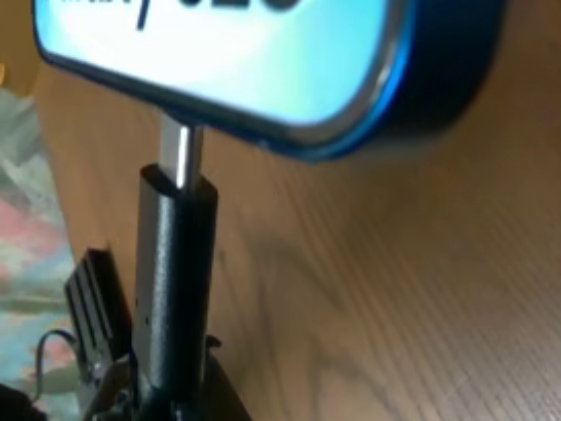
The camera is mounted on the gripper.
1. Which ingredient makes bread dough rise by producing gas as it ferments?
Yeast
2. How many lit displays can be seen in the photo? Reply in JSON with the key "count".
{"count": 1}
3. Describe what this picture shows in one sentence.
A bright, rounded display with a dark casing sits close to the camera above a brown wood-grain surface, with black mechanical parts and a patterned, multicoloured material at the left.
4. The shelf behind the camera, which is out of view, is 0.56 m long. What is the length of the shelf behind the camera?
0.56 m
5. Out of pixel (181, 354) and pixel (79, 261), which one is the farther away?
pixel (79, 261)
